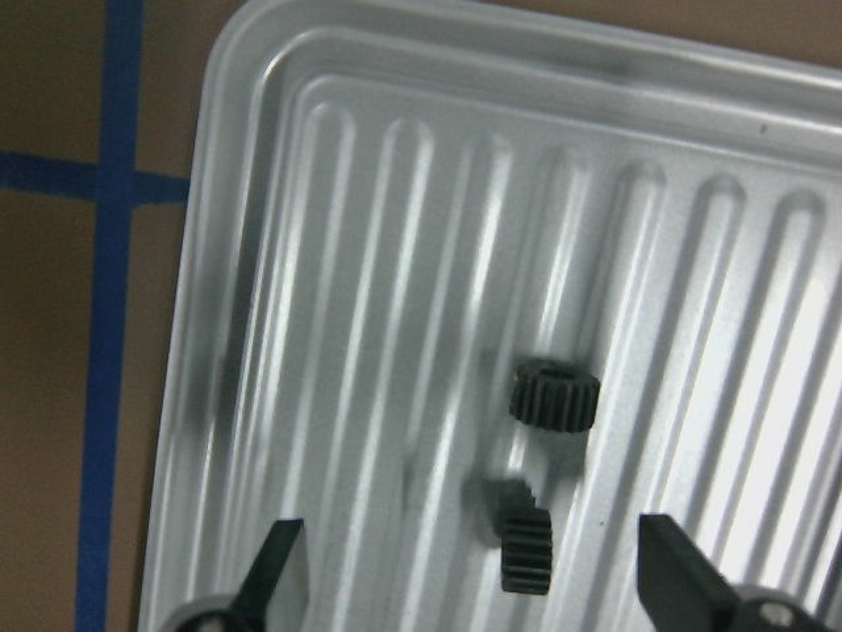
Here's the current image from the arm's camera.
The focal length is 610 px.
Compute the x-y correction (tool frame, no approach) needed to point the gripper at the ribbed metal tray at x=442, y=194. [mm] No need to be exact. Answer: left: 7, then up: 89
How far is the ribbed metal tray in front of your fingers, counting only the direction they point (mm)? No need to be exact. Number only. Answer: 10
